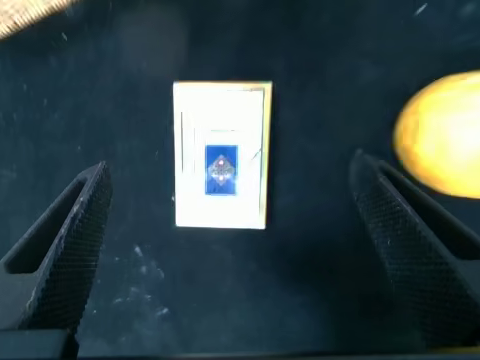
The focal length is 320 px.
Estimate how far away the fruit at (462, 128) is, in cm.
17.7
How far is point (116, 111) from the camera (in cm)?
22.7
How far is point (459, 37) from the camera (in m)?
0.198
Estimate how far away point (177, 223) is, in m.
0.223
